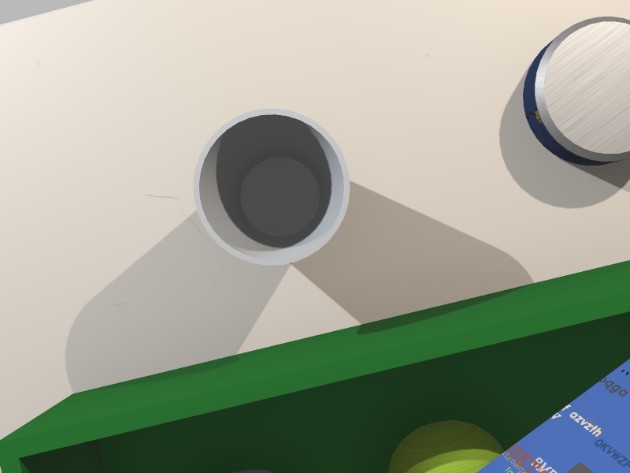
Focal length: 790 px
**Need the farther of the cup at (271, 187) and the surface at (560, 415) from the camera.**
The cup at (271, 187) is further.

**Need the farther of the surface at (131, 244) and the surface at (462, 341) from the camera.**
The surface at (131, 244) is further.

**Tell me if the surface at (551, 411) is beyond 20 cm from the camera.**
Yes

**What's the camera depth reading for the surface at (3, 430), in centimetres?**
Estimated at 49 cm.

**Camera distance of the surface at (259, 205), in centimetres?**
Close to 49 cm.

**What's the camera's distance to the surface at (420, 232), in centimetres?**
Around 49 cm.

